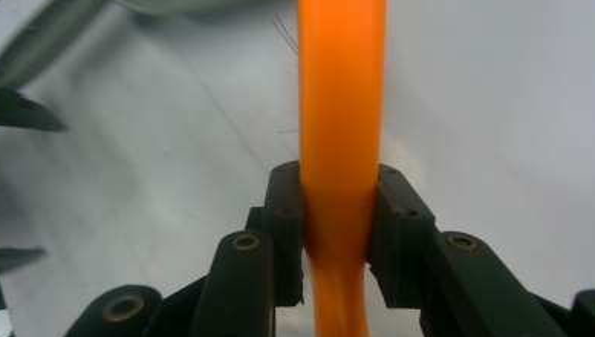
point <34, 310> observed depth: 21.1 centimeters
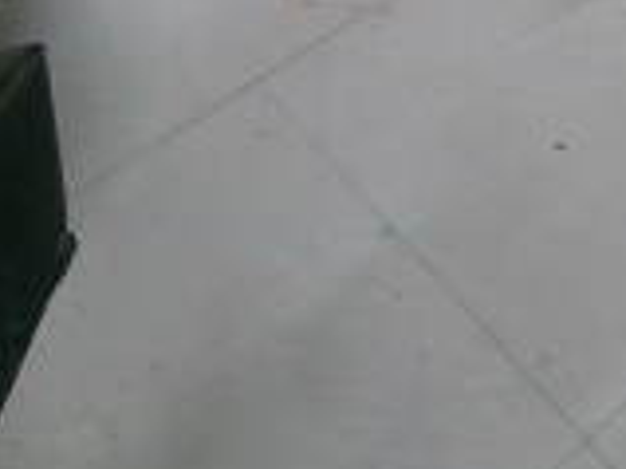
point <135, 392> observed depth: 14.9 centimeters
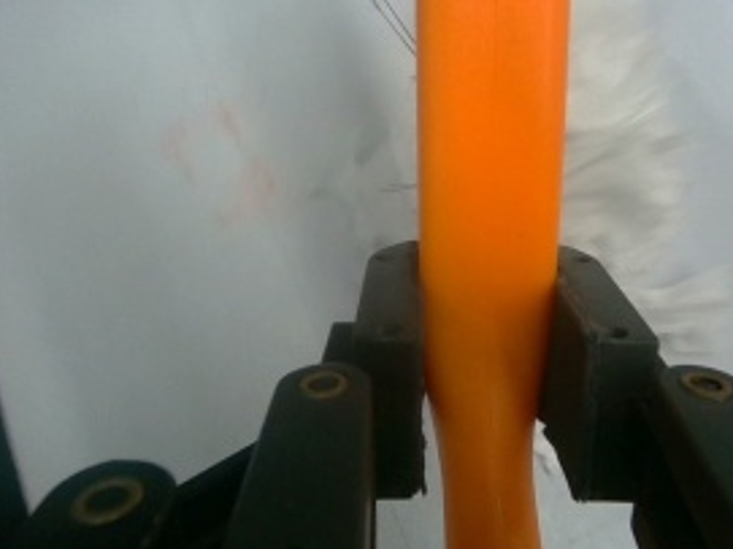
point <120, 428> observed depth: 20.6 centimeters
